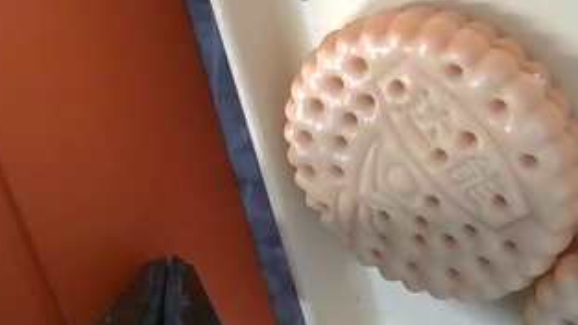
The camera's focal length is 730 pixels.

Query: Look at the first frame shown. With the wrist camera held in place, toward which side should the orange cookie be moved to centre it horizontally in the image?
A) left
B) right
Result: A)
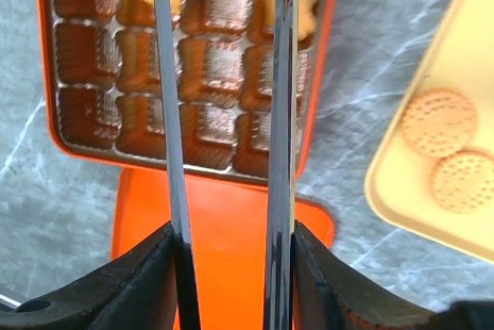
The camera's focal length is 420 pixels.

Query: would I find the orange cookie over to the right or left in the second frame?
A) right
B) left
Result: A)
